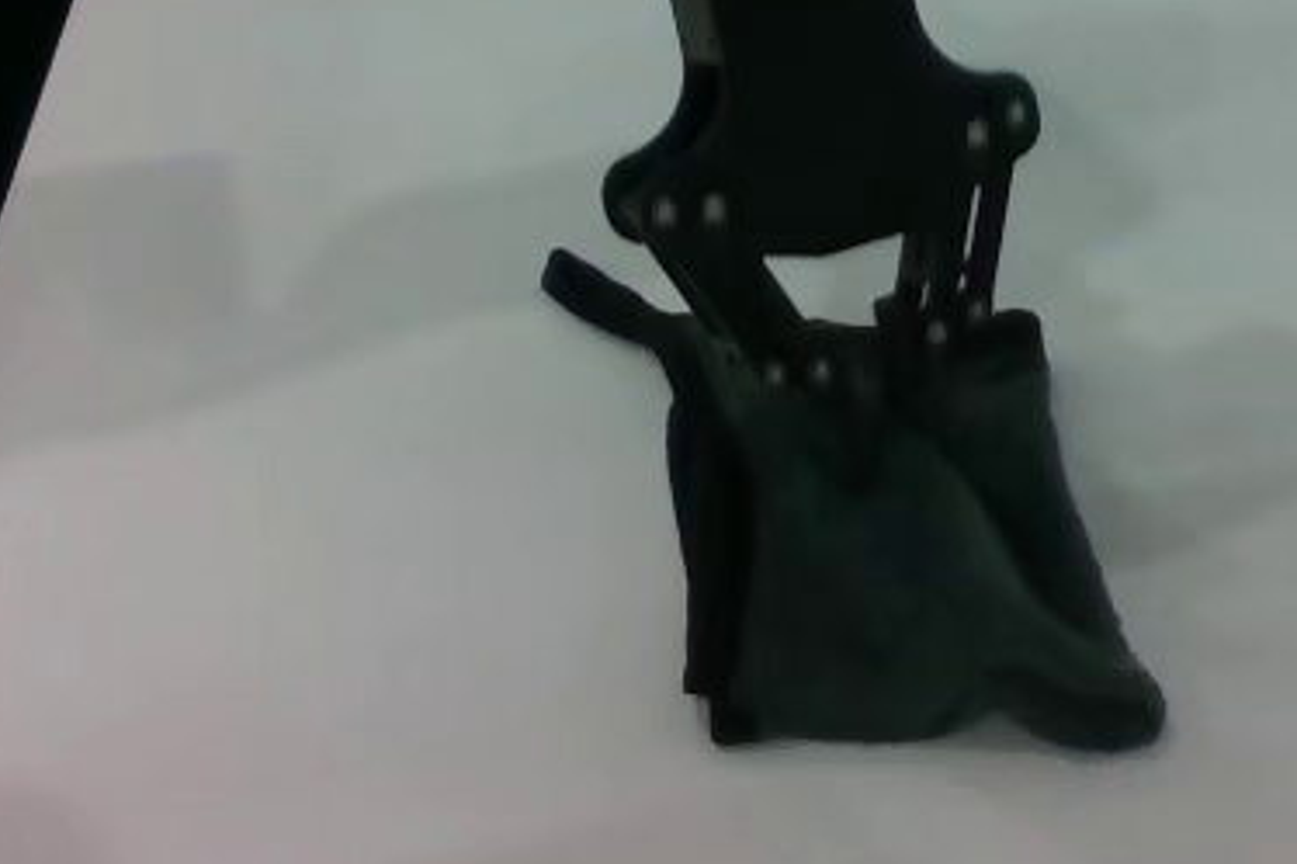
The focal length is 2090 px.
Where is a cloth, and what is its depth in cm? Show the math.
Position in the image: (889, 560)
Endpoints: (685, 554), (1054, 432)
Span in the image = sqrt((1054 - 685)^2 + (554 - 432)^2) = 389 px
True span: about 8.2 cm
Depth = focal length * true span / span in the image = 2090 * 8.2 / 389 = 44.1 cm
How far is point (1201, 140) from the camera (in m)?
0.571
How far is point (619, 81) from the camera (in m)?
0.595
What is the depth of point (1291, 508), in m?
0.451
